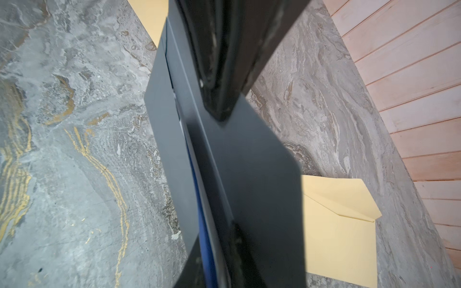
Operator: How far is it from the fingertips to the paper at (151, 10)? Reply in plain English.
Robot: Close to 11.4 inches.
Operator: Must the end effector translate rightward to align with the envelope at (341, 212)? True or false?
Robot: true
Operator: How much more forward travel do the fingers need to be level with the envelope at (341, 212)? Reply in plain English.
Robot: That'd be 6.0 inches.
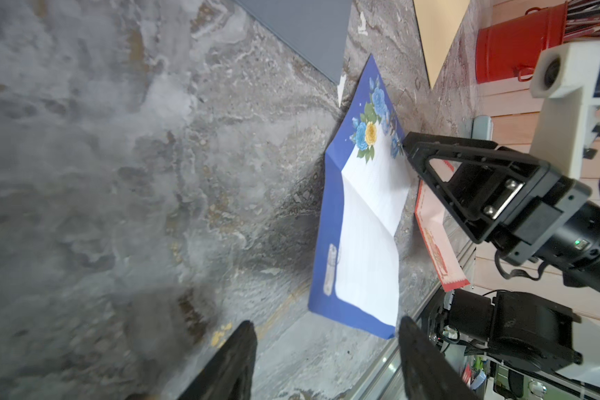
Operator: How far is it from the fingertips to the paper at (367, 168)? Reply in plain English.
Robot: Close to 4.4 inches.
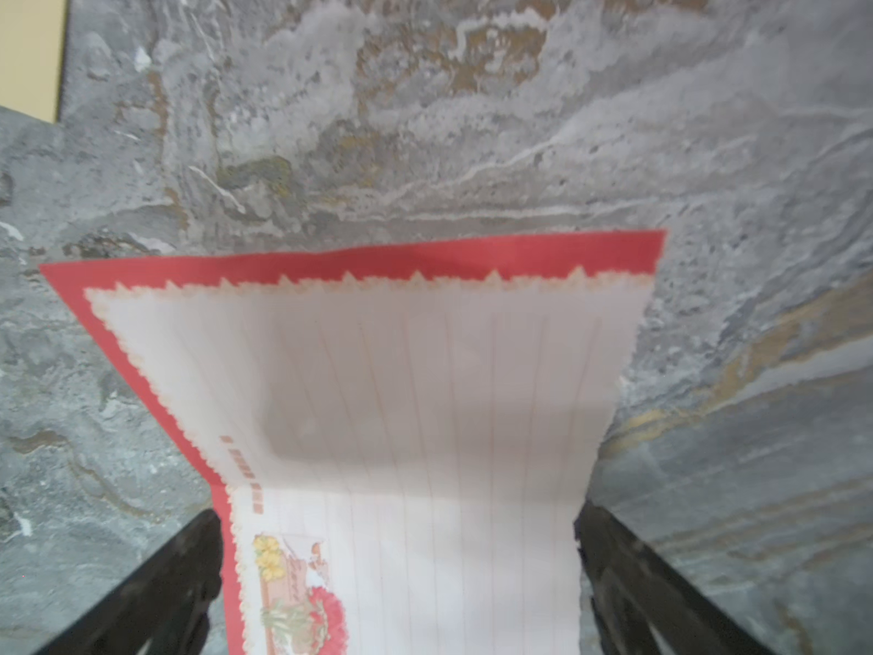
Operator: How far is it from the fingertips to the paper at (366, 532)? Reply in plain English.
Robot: Close to 1.5 inches.
